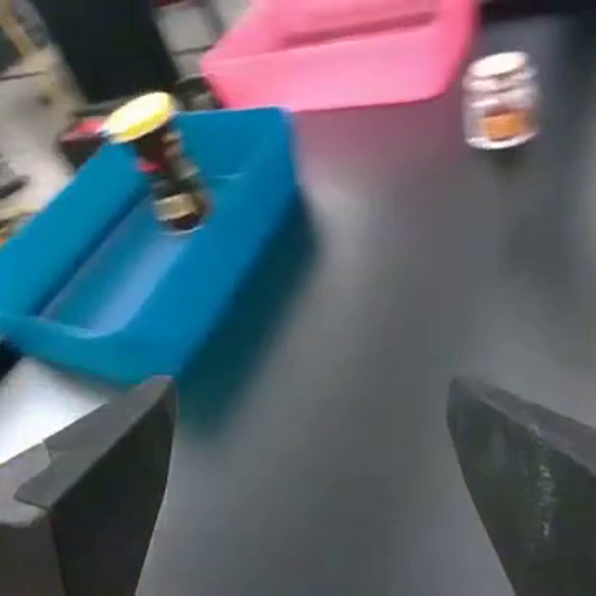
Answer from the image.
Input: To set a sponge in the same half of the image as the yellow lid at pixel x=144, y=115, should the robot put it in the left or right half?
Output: Left.
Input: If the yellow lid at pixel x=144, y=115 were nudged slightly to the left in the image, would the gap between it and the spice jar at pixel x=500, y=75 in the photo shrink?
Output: No.
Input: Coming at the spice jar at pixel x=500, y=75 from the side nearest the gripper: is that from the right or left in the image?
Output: Left.
